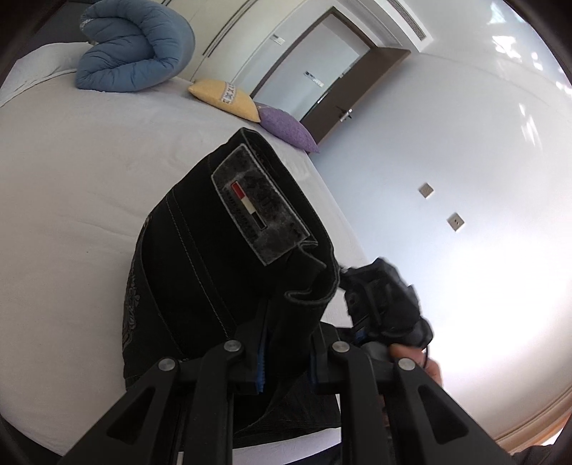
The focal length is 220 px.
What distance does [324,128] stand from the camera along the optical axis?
224.8 cm

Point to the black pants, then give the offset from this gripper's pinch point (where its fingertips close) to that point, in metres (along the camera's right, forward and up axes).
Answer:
[229, 258], offset (-0.032, -0.009, 0.027)

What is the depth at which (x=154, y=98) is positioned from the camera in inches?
23.89

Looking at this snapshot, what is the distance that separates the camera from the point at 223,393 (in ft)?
0.173

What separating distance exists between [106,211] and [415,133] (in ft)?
7.108

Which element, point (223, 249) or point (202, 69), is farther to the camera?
point (202, 69)

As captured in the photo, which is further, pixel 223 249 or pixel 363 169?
pixel 363 169

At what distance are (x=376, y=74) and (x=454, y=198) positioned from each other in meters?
1.680

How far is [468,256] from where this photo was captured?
1093 millimetres

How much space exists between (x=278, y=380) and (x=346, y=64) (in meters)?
3.801

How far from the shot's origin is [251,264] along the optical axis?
0.381 feet

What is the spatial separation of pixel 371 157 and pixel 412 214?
73.9 cm

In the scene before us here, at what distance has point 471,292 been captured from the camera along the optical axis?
1.035m

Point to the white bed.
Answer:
[72, 186]

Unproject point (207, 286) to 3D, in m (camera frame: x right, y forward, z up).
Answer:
(-0.048, 0.126, -0.026)

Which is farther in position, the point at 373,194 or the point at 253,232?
the point at 373,194

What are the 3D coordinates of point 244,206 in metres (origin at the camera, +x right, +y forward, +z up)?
(-0.022, 0.114, 0.020)

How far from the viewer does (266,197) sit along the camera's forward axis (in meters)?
0.109

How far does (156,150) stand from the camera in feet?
1.415
